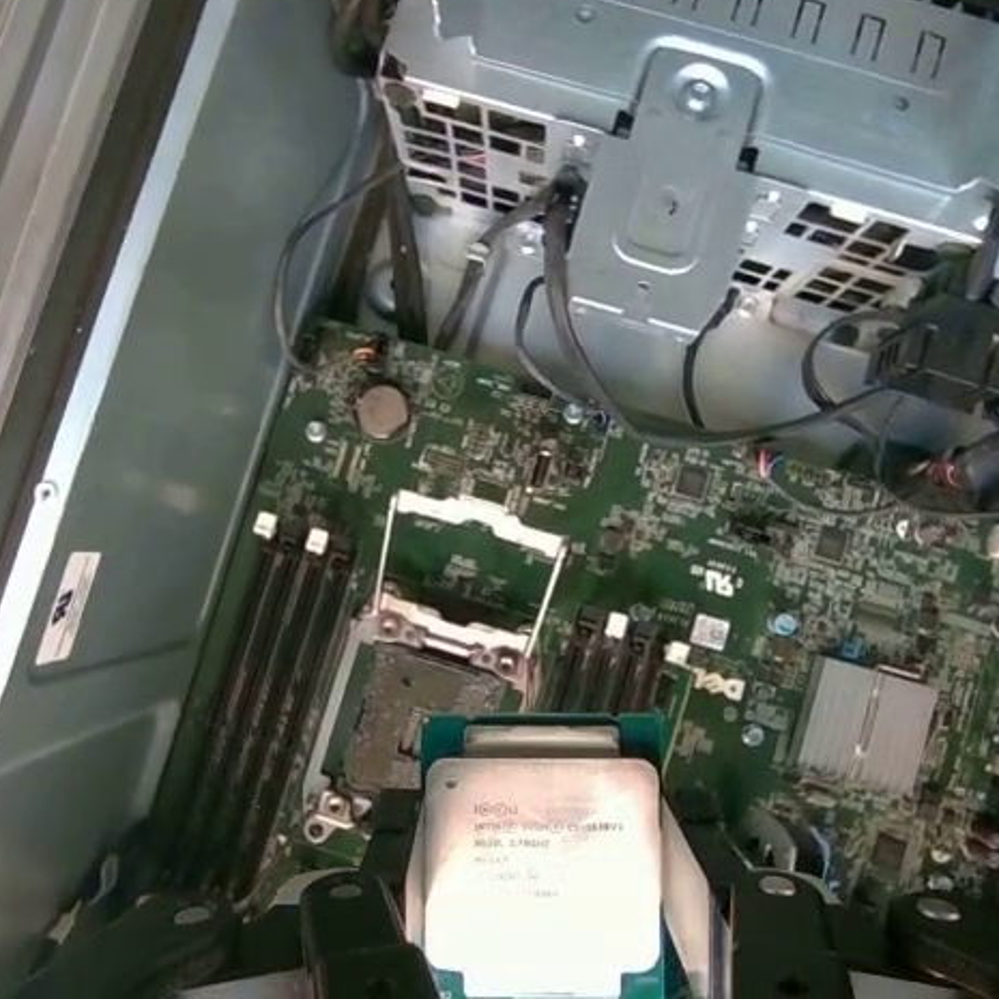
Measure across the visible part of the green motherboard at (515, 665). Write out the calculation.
True size ≈ 30.4 cm
Edges: (226, 581), (989, 803)
Apparent size = √((989 − 226)² + (803 − 581)²) = 795 px
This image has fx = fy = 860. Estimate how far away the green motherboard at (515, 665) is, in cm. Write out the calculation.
Depth = focal length × true size ÷ apparent size = 860 × 30.4 ÷ 795 = 32.9 cm
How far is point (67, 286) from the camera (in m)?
0.187
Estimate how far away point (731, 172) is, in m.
0.256
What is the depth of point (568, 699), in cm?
32.0
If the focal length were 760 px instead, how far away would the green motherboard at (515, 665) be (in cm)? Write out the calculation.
Depth = focal length × true size ÷ apparent size = 760 × 30.4 ÷ 795 = 29.1 cm
